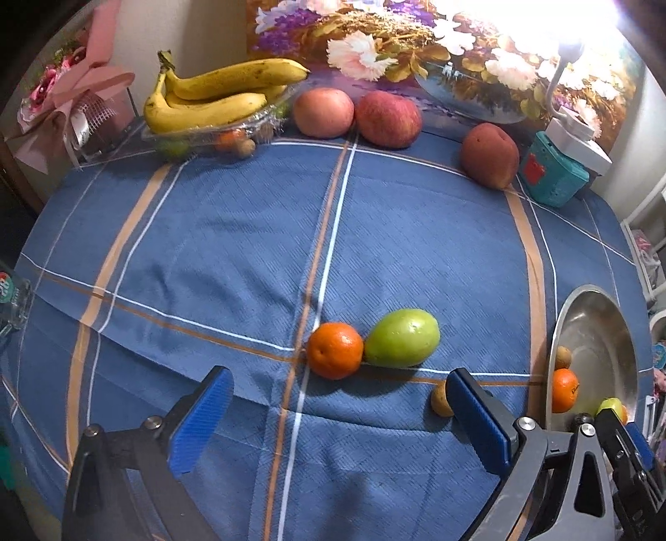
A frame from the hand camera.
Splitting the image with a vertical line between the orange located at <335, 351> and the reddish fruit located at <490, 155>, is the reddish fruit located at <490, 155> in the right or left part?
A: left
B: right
B: right
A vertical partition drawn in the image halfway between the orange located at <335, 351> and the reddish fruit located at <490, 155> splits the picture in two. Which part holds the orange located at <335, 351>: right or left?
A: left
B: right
A: left
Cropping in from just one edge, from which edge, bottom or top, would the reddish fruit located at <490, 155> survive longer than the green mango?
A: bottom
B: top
A: bottom
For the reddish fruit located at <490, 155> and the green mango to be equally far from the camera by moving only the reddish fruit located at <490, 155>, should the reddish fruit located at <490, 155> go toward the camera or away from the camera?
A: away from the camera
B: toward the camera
B: toward the camera
